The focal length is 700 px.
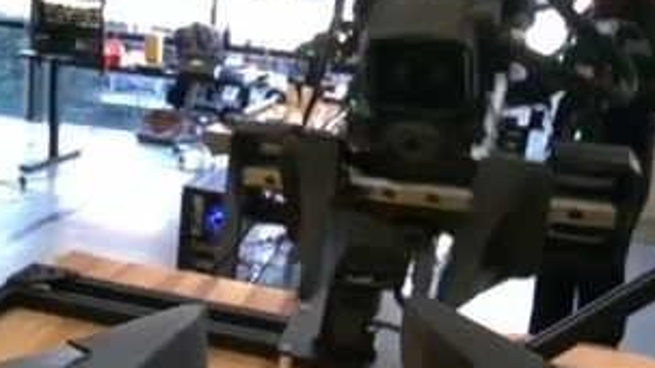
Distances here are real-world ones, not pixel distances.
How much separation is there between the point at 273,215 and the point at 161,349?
0.285 meters

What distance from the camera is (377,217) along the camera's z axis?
35.1 centimetres

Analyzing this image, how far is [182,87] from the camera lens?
4258 millimetres

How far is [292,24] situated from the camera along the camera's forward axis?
14.534 ft

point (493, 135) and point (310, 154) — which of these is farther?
point (493, 135)

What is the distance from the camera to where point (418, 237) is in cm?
35.2

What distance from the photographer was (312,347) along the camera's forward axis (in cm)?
70.2

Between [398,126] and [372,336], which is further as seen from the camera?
[372,336]

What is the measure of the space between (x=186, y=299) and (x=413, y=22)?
554mm

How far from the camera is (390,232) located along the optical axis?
355 mm

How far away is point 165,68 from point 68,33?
0.677 meters

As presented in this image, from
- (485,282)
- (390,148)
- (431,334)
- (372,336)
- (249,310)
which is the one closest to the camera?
(431,334)

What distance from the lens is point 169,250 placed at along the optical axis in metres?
3.301

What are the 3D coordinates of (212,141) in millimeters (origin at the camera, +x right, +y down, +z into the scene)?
(-343, -124, 2057)

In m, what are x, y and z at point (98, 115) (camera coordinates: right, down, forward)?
(-1.549, -0.460, 4.591)

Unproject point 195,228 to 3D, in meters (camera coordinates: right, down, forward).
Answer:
(-0.517, 0.173, 2.682)

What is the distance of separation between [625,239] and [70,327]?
0.570 m

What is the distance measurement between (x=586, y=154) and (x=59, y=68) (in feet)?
14.902

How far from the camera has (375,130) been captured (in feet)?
1.110

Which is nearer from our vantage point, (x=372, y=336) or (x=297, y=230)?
(x=297, y=230)

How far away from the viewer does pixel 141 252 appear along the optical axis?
126.82 inches

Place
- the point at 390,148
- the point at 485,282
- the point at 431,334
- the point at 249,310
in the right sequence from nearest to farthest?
the point at 431,334, the point at 485,282, the point at 390,148, the point at 249,310

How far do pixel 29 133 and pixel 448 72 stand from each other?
15.707 feet
